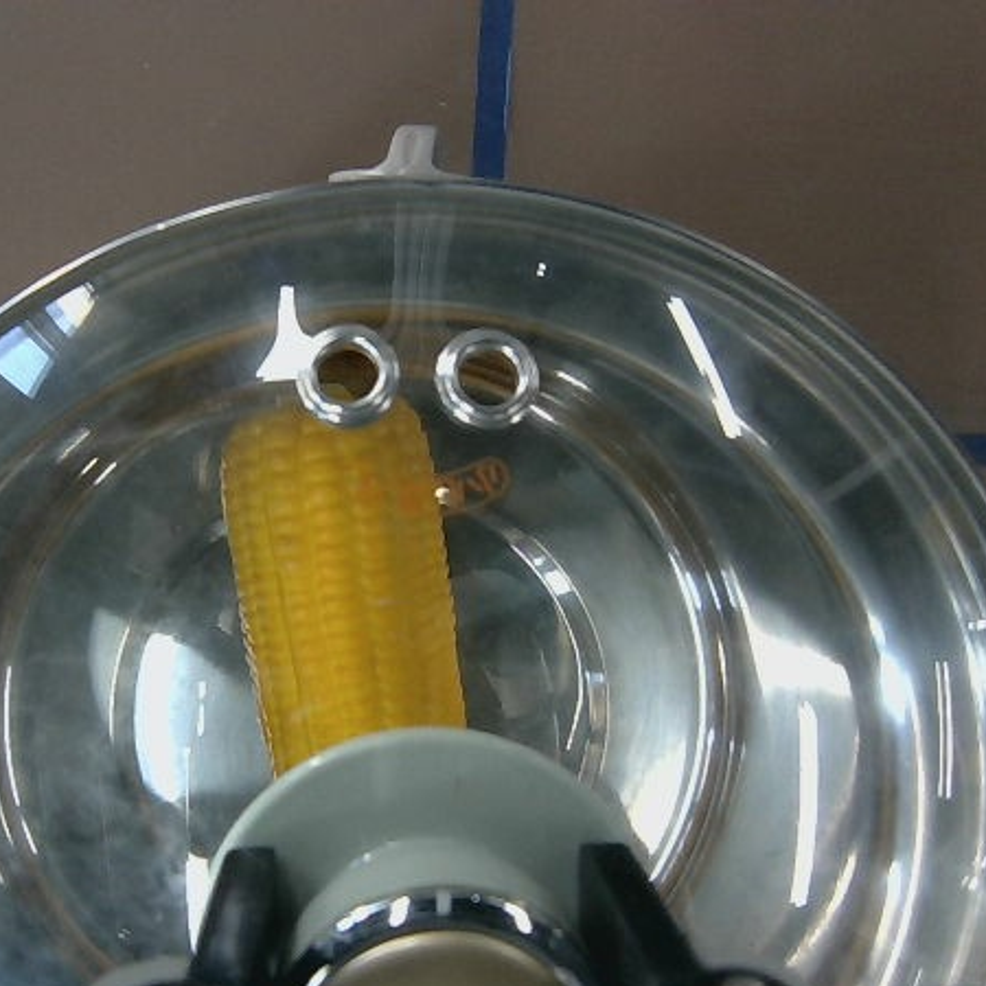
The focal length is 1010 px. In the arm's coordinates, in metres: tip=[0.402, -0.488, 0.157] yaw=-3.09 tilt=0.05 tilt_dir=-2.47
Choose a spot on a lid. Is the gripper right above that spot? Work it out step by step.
Lid: pixel (746, 597)
Spot straight below the gripper: (425, 899)
Gap right in the image: about 0.082 m
Gap up in the image: about 0.037 m
Image right, in the arm's axes = (cos(yaw), sin(yaw)) = (cos(-3.09), sin(-3.09)) = (-0.999, -0.052)
Image up, in the arm's axes = (-sin(yaw), cos(yaw)) = (0.052, -0.999)
Move = gap right * image right + gap up * image up = 0.082 * (-0.999, -0.052) + 0.037 * (0.052, -0.999) = (-0.080, -0.041) m
Target = tip + move = (0.402, -0.488) + (-0.080, -0.041) = (0.322, -0.529) m
Length of the move = sqrt((-0.080)^2 + (-0.041)^2) = 0.090 m
Lined up (within 0.02 m)? 0.090 >= 0.02, so no
